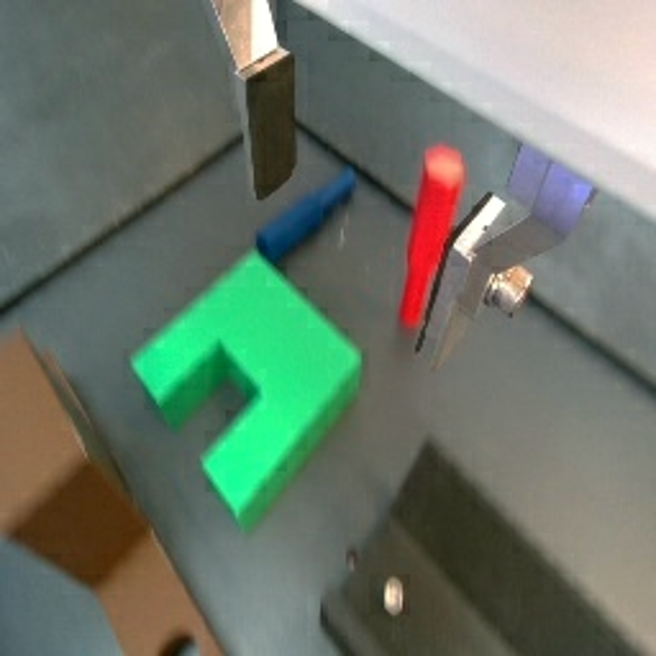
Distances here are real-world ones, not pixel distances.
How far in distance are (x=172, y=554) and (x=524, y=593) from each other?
7.17 inches

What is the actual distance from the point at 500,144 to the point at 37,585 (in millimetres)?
376

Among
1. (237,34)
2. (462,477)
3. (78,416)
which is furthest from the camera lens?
(462,477)

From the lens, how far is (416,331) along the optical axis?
29.5 centimetres

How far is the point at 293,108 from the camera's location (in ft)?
0.518

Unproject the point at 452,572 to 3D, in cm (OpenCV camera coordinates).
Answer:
(6.9, 9.5, 21.0)

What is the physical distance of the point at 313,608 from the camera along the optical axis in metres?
0.210

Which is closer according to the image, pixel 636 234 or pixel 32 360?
pixel 32 360

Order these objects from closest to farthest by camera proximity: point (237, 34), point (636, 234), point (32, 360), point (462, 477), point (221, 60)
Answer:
point (237, 34) < point (32, 360) < point (462, 477) < point (636, 234) < point (221, 60)

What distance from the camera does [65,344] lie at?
0.926ft

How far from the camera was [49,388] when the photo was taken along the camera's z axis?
0.152 metres

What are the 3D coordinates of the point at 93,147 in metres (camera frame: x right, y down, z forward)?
(-0.180, -0.110, 0.316)

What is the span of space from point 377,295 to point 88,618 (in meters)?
0.235

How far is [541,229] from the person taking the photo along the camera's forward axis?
0.087m

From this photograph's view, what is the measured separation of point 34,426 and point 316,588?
0.146 m

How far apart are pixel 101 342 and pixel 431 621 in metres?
0.251

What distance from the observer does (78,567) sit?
0.547 feet

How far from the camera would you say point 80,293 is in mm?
304

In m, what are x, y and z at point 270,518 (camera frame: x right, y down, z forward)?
(-0.029, 0.081, 0.231)

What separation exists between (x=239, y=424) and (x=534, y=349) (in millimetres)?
213

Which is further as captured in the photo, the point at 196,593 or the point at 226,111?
the point at 226,111

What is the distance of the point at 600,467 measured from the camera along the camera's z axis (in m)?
0.250

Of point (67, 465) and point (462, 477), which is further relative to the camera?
point (462, 477)
